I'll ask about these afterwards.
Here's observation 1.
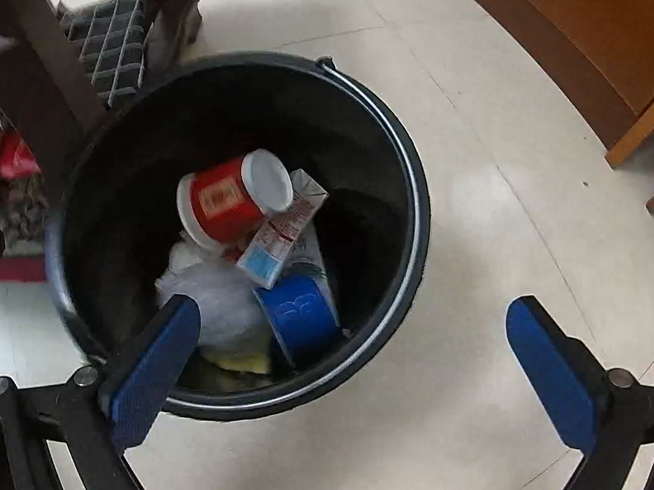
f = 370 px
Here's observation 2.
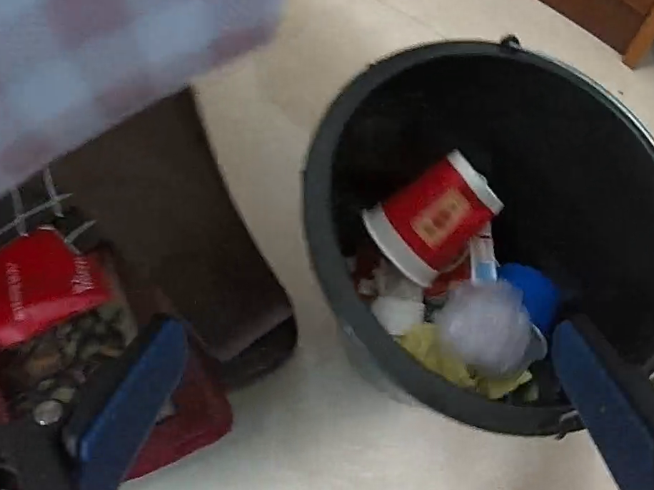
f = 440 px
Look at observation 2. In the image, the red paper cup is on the right.
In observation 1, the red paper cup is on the left.
